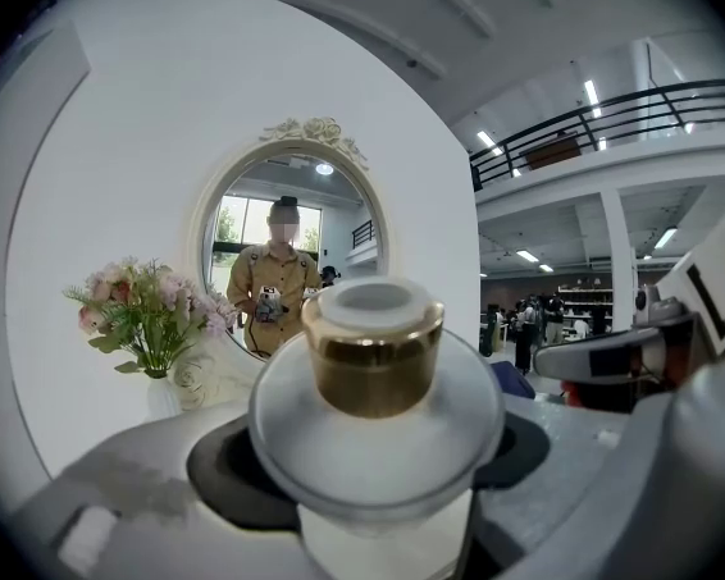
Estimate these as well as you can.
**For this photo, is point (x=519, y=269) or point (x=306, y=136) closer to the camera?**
Point (x=306, y=136), it seems.

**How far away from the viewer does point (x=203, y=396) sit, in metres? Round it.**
Close to 0.32 m.

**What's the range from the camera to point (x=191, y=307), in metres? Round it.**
Around 0.26 m.

